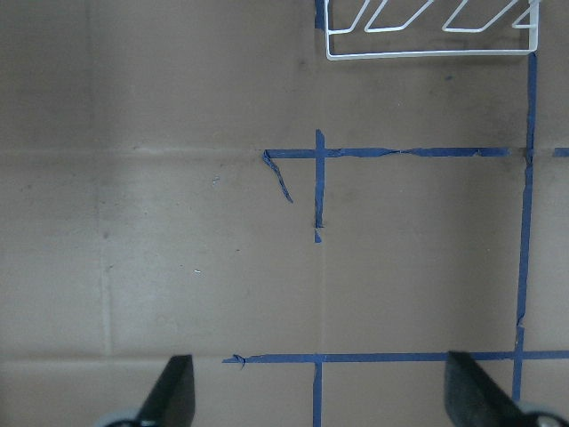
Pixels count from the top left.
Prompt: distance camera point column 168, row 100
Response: Looks like 45.8 cm.

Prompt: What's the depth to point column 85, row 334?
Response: Maybe 48.4 cm.

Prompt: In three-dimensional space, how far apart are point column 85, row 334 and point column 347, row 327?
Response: About 30.7 cm.

